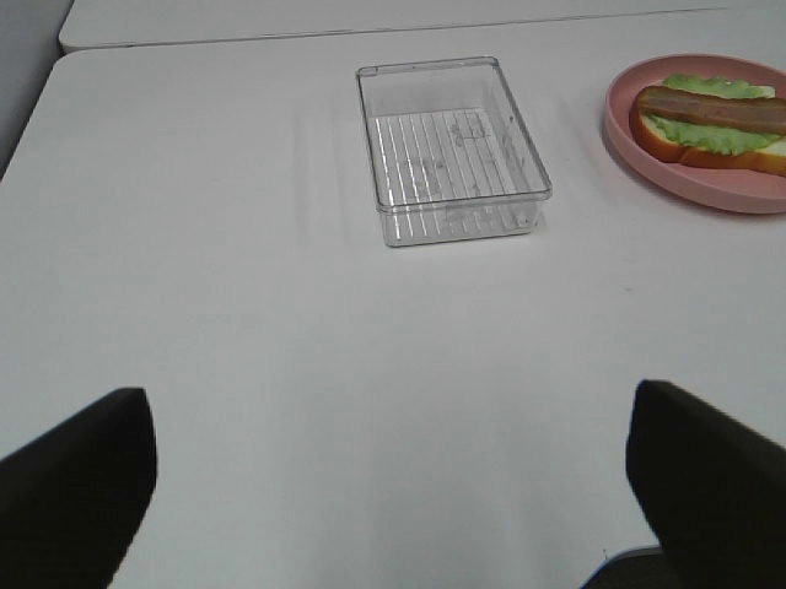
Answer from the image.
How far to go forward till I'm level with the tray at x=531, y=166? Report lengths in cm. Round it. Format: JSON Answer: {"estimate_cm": 39}
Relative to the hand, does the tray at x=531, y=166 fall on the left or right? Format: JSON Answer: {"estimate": "right"}
